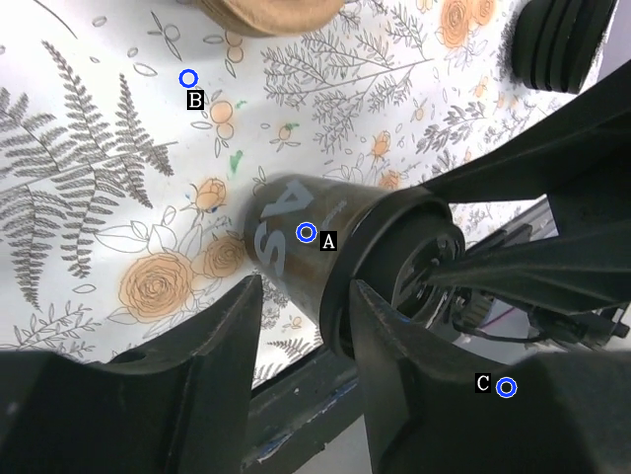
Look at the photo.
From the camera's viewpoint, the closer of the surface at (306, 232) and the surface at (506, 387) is the surface at (506, 387).
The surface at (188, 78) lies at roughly 18.4 cm from the camera.
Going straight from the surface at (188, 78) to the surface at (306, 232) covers 9.3 cm.
